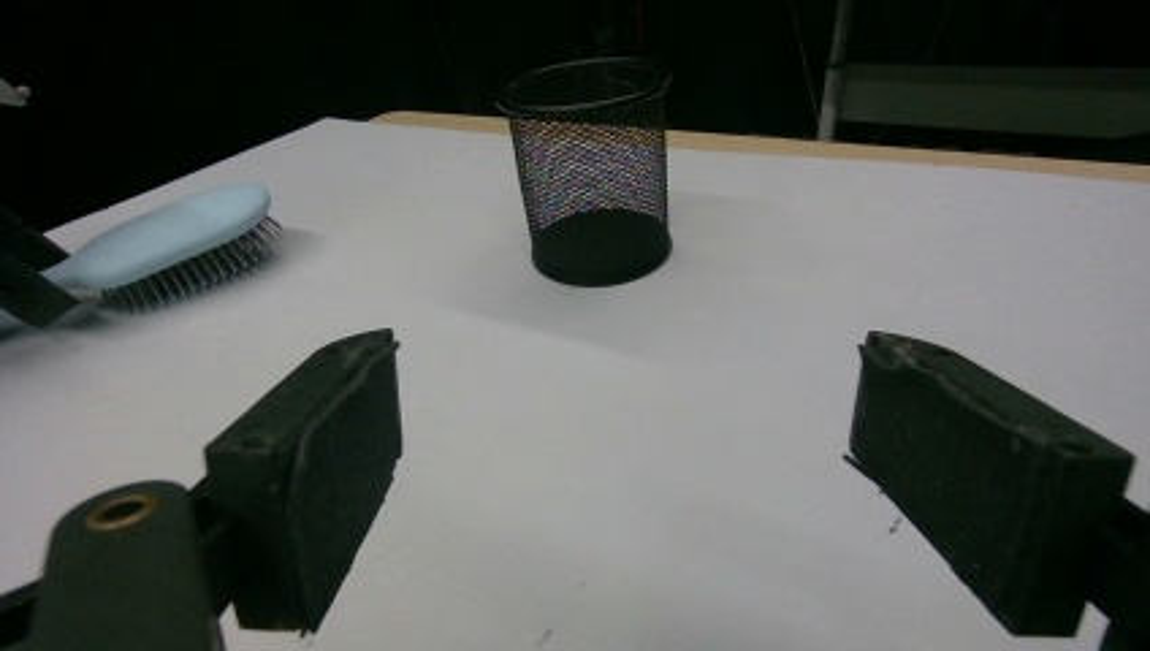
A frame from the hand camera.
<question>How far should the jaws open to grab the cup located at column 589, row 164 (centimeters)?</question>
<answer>7.6 cm</answer>
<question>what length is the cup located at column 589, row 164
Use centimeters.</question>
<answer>12.8 cm</answer>
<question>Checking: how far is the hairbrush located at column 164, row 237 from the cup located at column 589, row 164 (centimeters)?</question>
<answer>26.1 cm</answer>
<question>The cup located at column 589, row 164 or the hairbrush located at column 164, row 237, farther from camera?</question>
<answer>the hairbrush</answer>
